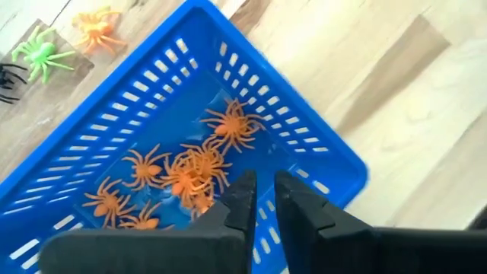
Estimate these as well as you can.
- Suppose someone pokes the light green spider near (38, 49) so it slides right in the picture; does it go toward the centre or away from the centre of the frame? Return JSON.
- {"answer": "toward the centre"}
- Nudging the tiny orange spider trinket near (97, 29) so it sits nearer the image's vertical centre line means moving it which way, right or left? Return JSON.
- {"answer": "right"}
- Compared with the left side of the image, does the right side show more or less of the light green spider near (38, 49)? Return JSON.
- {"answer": "less"}
